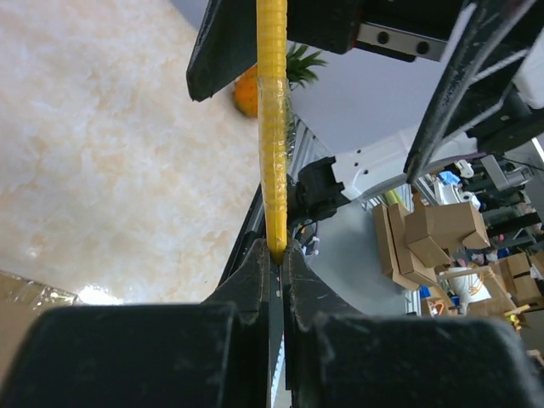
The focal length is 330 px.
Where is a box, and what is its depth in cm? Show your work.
Position in the image: (412, 269)
Edges: (390, 207), (422, 284)
Span in the image = sqrt((422 - 390)^2 + (284 - 207)^2) = 83 px
True span ≈ 21.8 cm
Depth = focal length * true span / span in the image = 330 * 21.8 / 83 = 86.7 cm
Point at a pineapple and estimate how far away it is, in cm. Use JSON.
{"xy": [301, 76], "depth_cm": 63.3}
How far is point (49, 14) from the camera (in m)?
0.439
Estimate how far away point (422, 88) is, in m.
0.710
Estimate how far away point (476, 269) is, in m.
2.957
